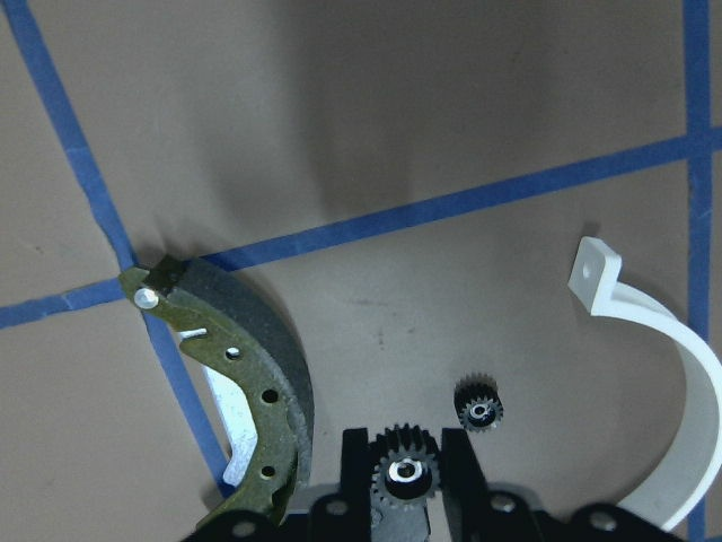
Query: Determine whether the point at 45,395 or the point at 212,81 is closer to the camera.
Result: The point at 212,81
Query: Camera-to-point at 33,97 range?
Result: 19.5 cm
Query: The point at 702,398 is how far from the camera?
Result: 24.7 cm
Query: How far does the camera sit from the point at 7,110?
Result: 19.6 cm
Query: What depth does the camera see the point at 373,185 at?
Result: 21.4 cm
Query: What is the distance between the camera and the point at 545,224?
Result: 22.4 cm
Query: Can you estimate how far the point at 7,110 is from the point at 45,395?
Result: 12.9 cm
